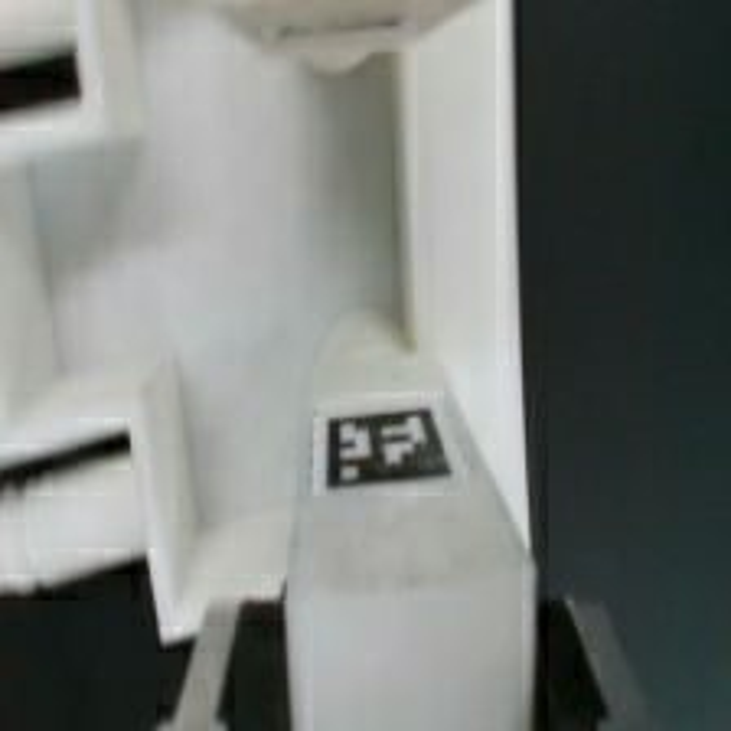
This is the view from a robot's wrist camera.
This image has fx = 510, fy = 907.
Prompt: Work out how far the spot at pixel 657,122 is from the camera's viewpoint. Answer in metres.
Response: 0.146 metres

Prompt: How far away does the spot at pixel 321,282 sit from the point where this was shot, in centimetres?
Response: 14.4 centimetres

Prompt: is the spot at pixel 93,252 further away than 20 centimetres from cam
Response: Nope

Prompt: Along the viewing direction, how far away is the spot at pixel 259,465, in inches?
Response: 5.9 inches

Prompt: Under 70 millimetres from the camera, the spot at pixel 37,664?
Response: Nope

